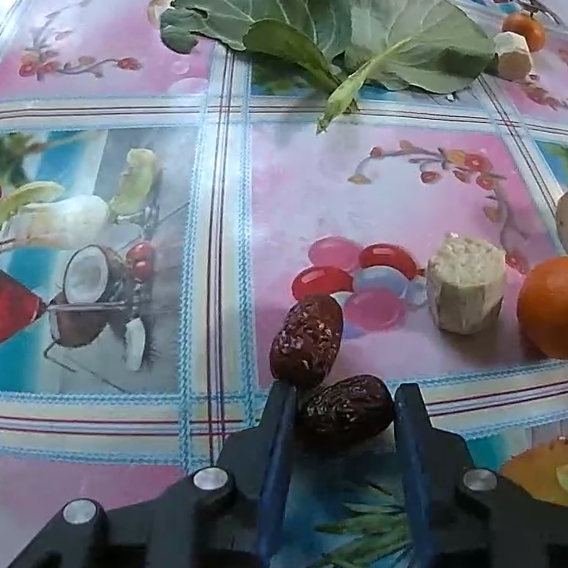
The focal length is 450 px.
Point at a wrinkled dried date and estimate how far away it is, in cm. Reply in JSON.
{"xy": [304, 351], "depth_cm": 11.6}
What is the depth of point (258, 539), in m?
0.066
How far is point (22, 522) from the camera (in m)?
0.091
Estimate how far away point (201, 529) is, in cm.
6.4
